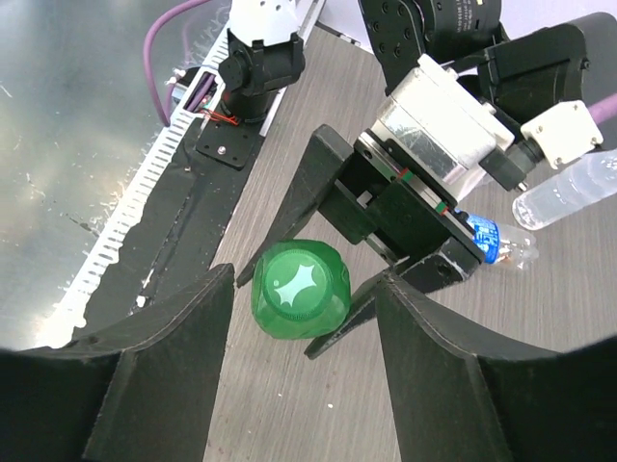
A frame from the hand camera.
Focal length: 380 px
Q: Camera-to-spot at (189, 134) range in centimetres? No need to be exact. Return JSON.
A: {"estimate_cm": 51}
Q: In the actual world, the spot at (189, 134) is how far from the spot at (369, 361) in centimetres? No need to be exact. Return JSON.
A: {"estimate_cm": 38}
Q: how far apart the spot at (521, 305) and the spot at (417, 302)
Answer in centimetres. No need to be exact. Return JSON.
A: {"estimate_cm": 56}
